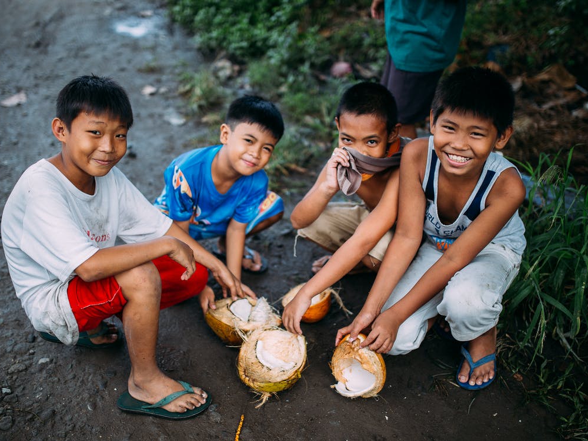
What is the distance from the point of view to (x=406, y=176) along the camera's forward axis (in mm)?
2365

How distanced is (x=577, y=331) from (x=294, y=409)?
148 cm

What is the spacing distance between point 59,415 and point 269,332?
39.7 inches

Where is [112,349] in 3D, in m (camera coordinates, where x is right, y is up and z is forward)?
(-0.95, -0.67, 2.35)

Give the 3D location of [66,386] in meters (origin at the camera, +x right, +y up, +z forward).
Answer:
(-1.08, -0.79, 2.13)

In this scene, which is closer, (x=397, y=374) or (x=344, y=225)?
(x=397, y=374)

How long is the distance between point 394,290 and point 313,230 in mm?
653

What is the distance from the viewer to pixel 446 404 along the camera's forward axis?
2231mm

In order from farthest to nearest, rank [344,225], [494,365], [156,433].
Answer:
[344,225] → [494,365] → [156,433]

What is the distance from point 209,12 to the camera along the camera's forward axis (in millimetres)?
6390

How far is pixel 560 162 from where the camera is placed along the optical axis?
363cm

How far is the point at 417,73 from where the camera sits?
299 cm

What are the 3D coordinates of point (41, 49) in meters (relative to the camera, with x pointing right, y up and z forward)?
(-3.30, 2.23, 5.85)

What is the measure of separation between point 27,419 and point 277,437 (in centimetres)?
110

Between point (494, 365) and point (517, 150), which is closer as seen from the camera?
point (494, 365)

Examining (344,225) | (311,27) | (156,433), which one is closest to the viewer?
(156,433)

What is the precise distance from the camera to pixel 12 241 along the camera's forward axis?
1897 millimetres

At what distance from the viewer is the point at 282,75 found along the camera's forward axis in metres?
5.39

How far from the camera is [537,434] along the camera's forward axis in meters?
2.12

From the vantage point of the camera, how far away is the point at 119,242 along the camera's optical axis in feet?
10.5

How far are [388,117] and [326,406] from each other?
1505mm

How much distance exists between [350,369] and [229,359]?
640 millimetres

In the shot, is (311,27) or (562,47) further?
(311,27)
